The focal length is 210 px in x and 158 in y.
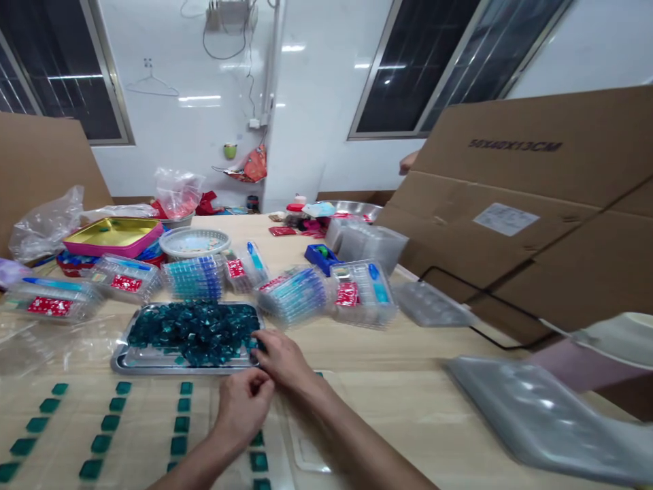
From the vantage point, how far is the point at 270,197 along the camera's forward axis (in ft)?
5.953

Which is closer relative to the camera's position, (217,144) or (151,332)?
(151,332)

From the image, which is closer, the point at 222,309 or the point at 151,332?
the point at 151,332

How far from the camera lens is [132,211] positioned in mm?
556

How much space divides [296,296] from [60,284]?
533 millimetres

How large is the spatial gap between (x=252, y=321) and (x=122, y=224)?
2.310 feet

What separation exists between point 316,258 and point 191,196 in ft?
2.038

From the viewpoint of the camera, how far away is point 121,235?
1.973 ft

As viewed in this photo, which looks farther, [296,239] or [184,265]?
[296,239]

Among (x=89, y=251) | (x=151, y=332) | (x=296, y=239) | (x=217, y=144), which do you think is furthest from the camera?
(x=217, y=144)

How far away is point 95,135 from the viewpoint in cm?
113.9

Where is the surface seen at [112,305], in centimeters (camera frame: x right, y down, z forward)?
(-52.0, 21.8, 38.6)

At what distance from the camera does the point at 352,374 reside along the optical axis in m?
0.461

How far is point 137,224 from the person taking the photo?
63.6cm

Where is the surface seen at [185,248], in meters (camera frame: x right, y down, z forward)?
(-0.419, 0.017, 0.579)

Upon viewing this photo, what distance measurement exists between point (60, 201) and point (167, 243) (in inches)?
15.70

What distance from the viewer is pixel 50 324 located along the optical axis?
0.265m

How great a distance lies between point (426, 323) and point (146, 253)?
76.3cm

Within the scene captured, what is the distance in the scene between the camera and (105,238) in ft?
1.851

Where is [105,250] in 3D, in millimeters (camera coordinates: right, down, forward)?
(-605, 23, 424)

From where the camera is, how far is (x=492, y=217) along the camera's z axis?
2.295 ft

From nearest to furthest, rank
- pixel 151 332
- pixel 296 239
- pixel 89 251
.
1. pixel 151 332
2. pixel 89 251
3. pixel 296 239

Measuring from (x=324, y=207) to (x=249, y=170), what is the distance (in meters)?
0.990
